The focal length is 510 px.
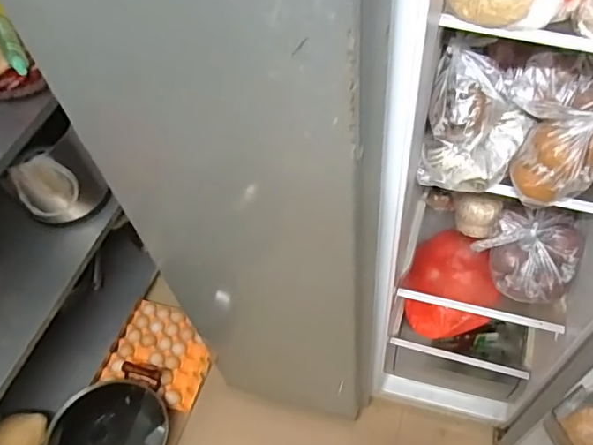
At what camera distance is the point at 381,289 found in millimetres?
932

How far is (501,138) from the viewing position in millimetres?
789

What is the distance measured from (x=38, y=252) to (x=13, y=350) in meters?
0.28

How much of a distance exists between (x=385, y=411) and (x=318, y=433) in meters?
0.20

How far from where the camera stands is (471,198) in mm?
1081

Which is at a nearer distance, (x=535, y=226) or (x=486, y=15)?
(x=486, y=15)

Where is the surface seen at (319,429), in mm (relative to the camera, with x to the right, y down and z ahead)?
(69, 599, 1442)

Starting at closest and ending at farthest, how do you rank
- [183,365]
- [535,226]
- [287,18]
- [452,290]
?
[287,18] < [535,226] < [452,290] < [183,365]

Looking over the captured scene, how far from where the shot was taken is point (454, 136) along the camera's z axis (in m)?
0.75

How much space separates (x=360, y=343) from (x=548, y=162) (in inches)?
20.38

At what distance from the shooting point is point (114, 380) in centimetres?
152.6

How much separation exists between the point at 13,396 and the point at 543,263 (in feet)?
4.51

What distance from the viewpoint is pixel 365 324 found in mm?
981

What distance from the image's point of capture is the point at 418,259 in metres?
1.30

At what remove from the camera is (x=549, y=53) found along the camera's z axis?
0.74 metres

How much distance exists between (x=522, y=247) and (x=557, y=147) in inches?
11.51

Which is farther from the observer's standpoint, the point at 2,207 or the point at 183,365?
the point at 183,365

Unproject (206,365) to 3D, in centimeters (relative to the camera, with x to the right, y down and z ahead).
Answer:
(-27.1, 44.8, 161.5)

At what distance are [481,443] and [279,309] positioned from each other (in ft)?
2.29

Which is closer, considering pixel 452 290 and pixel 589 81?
pixel 589 81

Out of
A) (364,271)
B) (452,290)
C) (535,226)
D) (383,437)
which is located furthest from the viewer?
(383,437)

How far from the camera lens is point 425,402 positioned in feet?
4.53

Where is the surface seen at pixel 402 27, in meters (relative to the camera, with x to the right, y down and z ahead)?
(0.111, -0.198, 0.534)
